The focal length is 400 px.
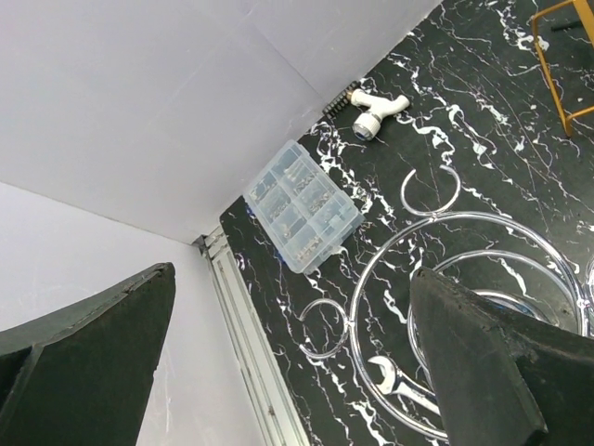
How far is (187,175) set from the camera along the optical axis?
0.709m

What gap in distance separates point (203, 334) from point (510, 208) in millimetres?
518

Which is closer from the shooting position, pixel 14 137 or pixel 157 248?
pixel 14 137

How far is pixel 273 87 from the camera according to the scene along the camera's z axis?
646 mm

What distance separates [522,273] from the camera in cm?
45.8

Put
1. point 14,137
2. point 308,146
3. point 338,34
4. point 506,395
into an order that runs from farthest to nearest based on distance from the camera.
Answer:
1. point 308,146
2. point 338,34
3. point 14,137
4. point 506,395

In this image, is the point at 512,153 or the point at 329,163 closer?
the point at 512,153

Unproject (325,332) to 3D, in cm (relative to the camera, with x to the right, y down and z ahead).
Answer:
(4.1, 15.9, 58.3)

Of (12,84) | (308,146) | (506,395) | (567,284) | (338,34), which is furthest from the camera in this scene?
(308,146)

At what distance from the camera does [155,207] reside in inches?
28.89

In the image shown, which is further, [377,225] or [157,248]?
[157,248]

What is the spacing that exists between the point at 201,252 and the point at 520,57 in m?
0.657

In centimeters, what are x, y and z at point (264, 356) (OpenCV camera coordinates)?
(-5.3, 21.3, 64.0)

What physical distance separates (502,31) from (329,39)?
249 mm

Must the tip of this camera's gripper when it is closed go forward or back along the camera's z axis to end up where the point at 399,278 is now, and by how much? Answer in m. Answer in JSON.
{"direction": "forward", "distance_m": 0.394}

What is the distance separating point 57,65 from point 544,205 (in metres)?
0.622

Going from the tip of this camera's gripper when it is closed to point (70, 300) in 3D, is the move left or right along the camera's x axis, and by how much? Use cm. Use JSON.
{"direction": "left", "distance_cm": 30.2}

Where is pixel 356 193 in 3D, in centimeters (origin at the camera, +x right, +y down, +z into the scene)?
(9.3, -4.5, 62.6)

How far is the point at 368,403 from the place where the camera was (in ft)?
1.687

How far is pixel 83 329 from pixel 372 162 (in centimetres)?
57.7

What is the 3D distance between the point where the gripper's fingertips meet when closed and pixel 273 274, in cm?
53.1

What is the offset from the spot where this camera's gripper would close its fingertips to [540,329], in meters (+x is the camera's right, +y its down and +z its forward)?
(0.056, 0.004, -0.062)

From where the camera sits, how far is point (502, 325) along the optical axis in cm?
8.8

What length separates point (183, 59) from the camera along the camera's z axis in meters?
0.561

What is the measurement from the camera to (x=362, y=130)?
0.619m

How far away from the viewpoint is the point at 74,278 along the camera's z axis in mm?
566

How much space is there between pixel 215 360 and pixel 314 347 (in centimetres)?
19.1
